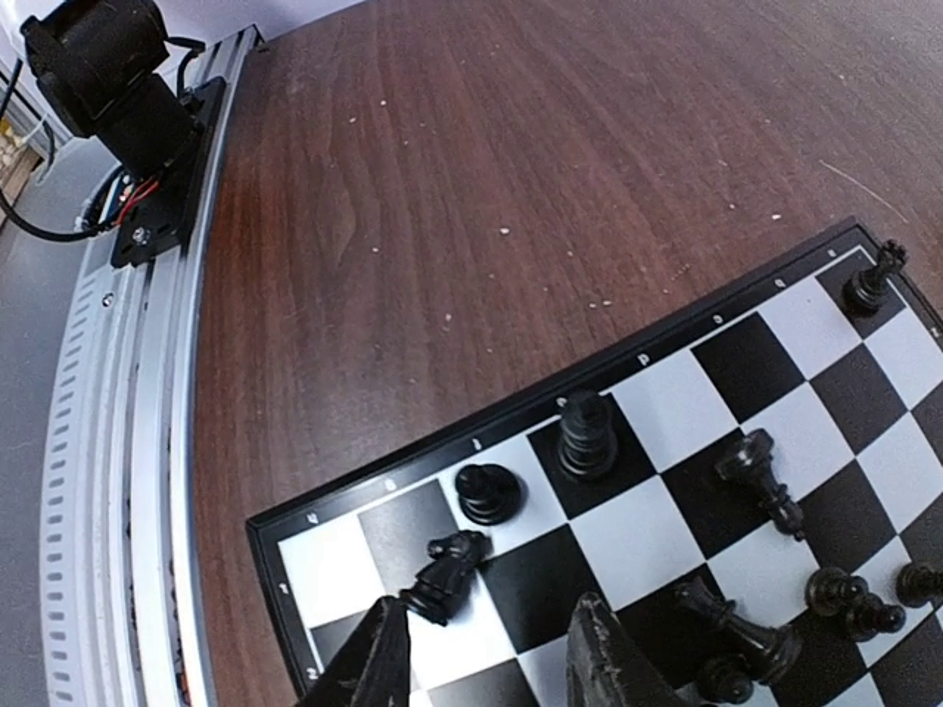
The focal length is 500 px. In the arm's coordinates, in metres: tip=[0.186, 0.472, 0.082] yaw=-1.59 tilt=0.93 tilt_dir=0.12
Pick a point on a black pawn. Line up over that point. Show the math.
Black pawn: pixel (489, 489)
Going straight down, the gripper lands at: (519, 612)
Gap right in the image ≈ -0.006 m
Gap up in the image ≈ 0.036 m
Image right, in the arm's axes = (cos(yaw), sin(yaw)) = (cos(-1.59), sin(-1.59)) = (-0.019, -1.000)
Image up, in the arm's axes = (-sin(yaw), cos(yaw)) = (1.000, -0.019)
Move = gap right · image right + gap up · image up = -0.006 · (-0.019, -1.000) + 0.036 · (1.000, -0.019) = (0.036, 0.005) m
Goal = tip + move = (0.186, 0.472) + (0.036, 0.005) = (0.222, 0.477) m
Distance to move = √(0.036² + 0.005²) = 0.036 m
Already lined up (within 0.02 m)? 0.036 ≥ 0.02, so no
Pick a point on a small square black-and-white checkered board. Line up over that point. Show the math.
Small square black-and-white checkered board: pixel (771, 354)
Going straight down, the gripper lands at: (519, 612)
Gap right in the image ≈ 0.093 m
Gap up in the image ≈ 0.074 m
Image right, in the arm's axes = (cos(yaw), sin(yaw)) = (cos(-1.59), sin(-1.59)) = (-0.019, -1.000)
Image up, in the arm's axes = (-sin(yaw), cos(yaw)) = (1.000, -0.019)
Move = gap right · image right + gap up · image up = 0.093 · (-0.019, -1.000) + 0.074 · (1.000, -0.019) = (0.072, -0.094) m
Goal = tip + move = (0.186, 0.472) + (0.072, -0.094) = (0.258, 0.378) m
Distance to move = √(0.072² + (-0.094)²) = 0.118 m
Already lined up (within 0.02 m)? 0.118 ≥ 0.02, so no
